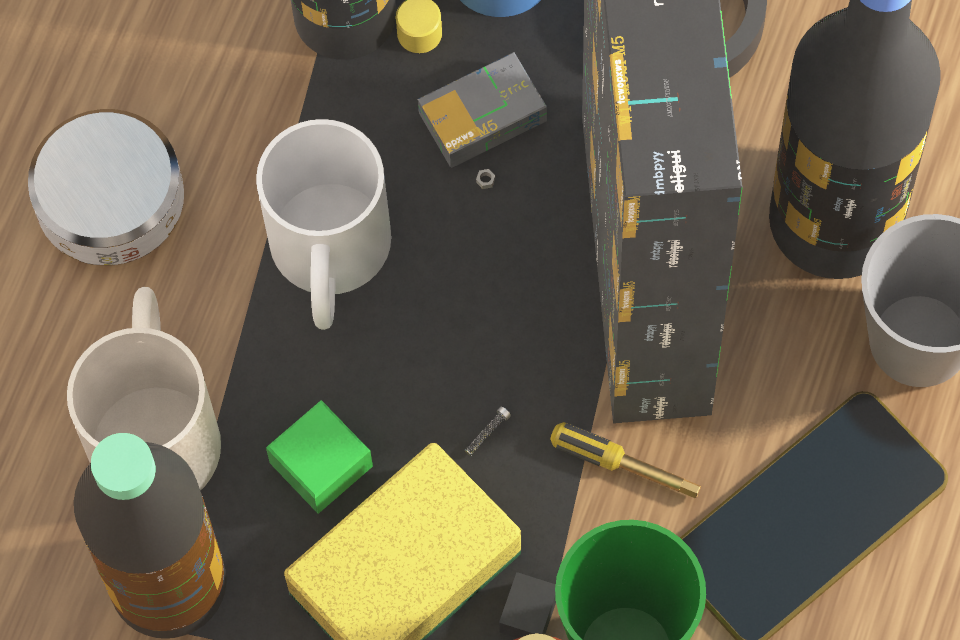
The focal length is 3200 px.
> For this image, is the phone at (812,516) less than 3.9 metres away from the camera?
yep
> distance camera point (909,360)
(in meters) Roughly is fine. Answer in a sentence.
Its depth is about 1.7 metres.
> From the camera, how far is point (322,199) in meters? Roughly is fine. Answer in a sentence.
It's about 1.8 metres away.
